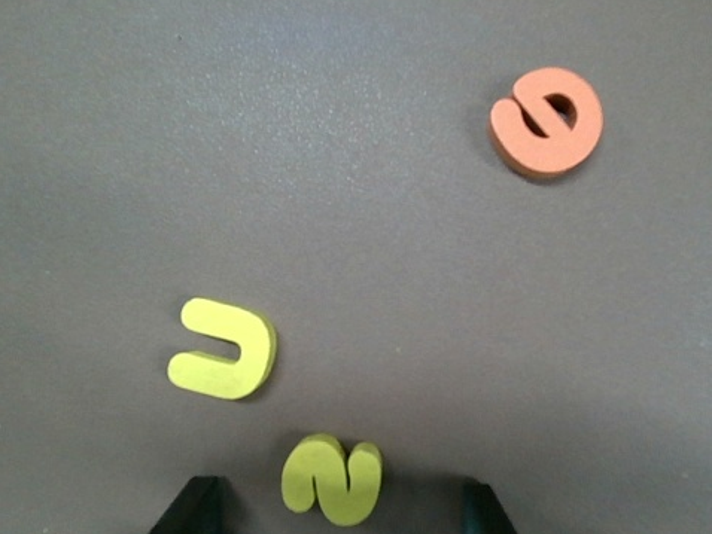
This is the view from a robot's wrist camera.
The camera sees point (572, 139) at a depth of 140 millimeters.
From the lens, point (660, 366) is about 144 millimeters away.
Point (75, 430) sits 155 millimeters from the camera.
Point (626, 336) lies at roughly 145 millimeters from the camera.
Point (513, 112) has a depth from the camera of 142 millimeters.
